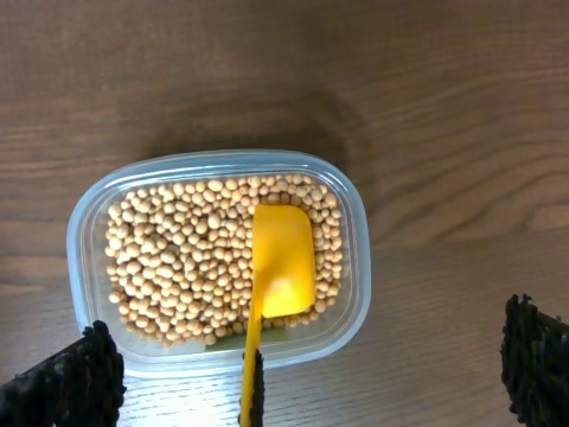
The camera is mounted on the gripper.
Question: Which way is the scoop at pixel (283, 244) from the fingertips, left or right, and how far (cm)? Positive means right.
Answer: -0.8

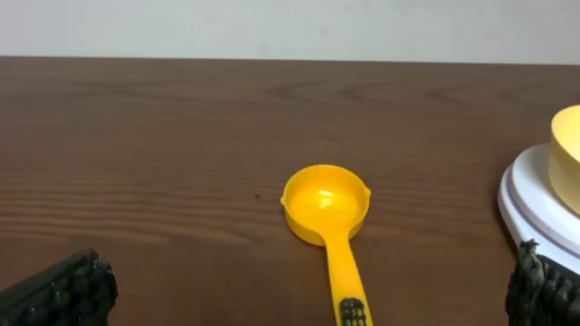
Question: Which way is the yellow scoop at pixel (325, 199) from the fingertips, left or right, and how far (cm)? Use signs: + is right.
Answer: 0.9

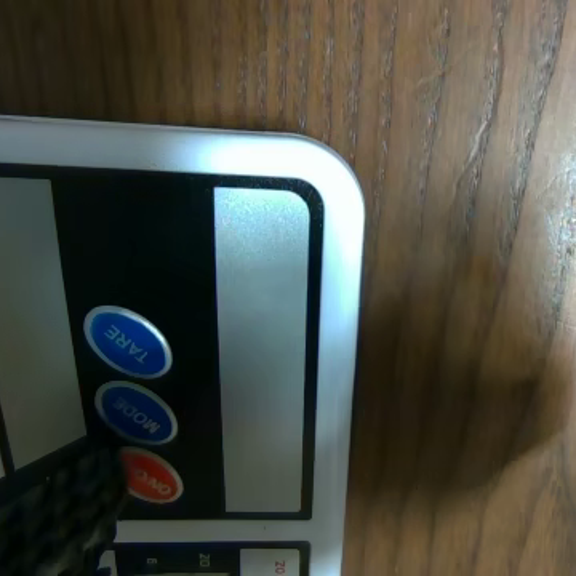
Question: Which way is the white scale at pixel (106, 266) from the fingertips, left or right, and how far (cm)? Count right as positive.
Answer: -4.1

